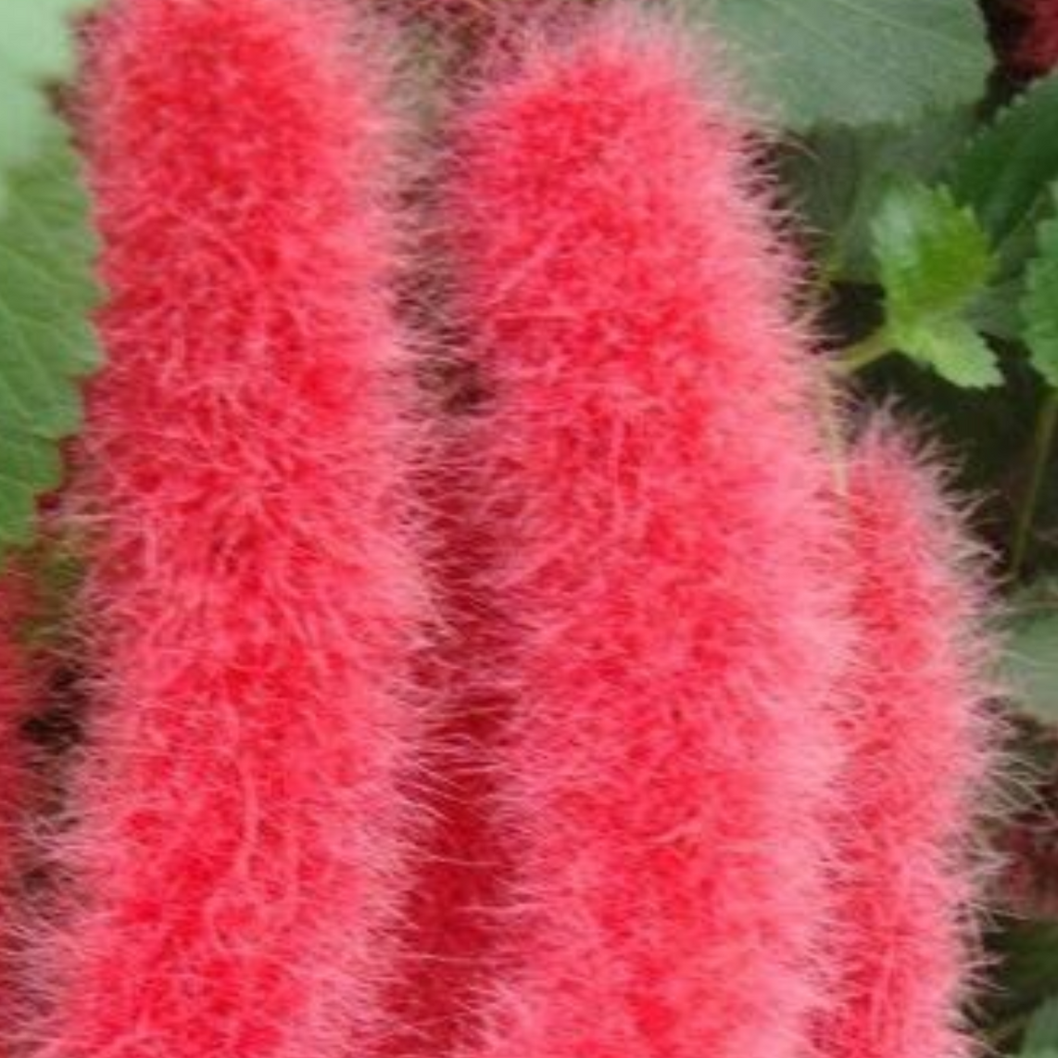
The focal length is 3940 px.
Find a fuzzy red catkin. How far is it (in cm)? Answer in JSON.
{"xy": [632, 705], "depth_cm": 28.9}
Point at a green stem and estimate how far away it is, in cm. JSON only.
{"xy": [1036, 477], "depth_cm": 37.6}
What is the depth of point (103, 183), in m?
0.29
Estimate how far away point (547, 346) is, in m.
0.30
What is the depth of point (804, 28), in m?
0.34
